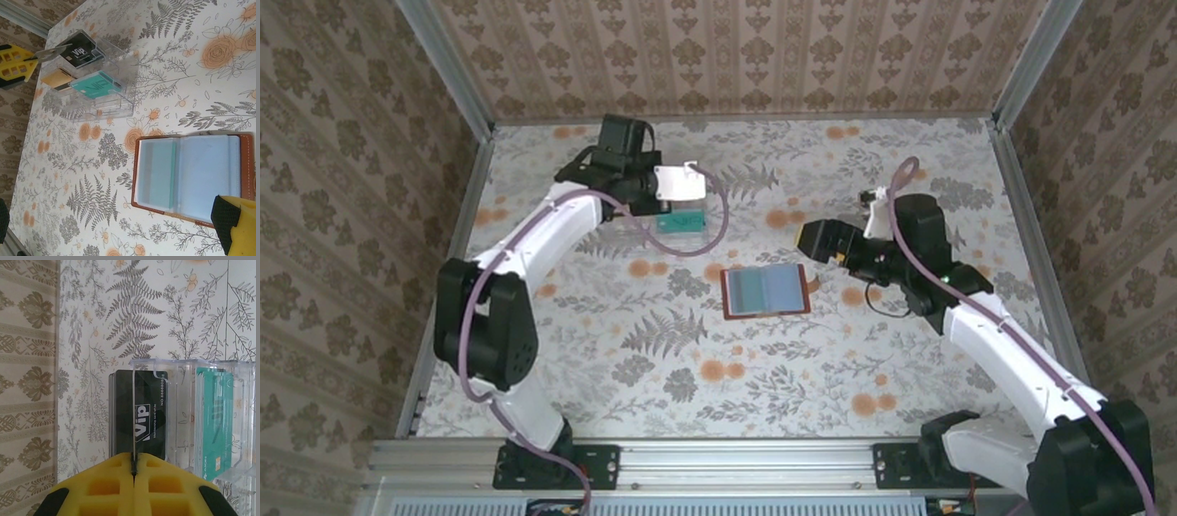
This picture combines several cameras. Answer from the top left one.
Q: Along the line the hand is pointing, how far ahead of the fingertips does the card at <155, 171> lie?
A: ~165 millimeters.
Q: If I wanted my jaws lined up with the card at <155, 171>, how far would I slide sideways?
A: 65 millimeters right.
